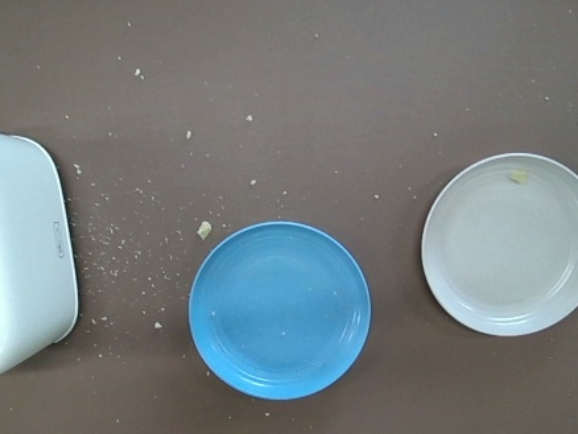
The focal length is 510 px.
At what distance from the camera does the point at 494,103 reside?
1.881 feet

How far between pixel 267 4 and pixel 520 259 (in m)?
0.390

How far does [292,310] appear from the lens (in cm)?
56.7

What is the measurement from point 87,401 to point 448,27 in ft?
1.898

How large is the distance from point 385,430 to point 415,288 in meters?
0.170

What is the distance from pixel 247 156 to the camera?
0.566 m

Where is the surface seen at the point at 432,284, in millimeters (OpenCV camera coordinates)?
(155, 74, 559)

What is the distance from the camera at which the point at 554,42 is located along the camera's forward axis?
0.574m

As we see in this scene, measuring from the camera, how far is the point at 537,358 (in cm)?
58.3

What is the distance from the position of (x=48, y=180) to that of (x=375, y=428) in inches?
17.87

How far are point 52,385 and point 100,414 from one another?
0.066m

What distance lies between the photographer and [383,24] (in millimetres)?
567

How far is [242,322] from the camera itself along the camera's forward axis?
56.5 cm

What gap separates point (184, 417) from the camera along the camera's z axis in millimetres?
571

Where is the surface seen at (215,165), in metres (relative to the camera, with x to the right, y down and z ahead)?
(-0.081, -0.056, 0.565)

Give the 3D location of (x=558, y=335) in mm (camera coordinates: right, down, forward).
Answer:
(305, 135, 583)

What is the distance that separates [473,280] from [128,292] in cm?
38.4

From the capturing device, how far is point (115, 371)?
0.566 m
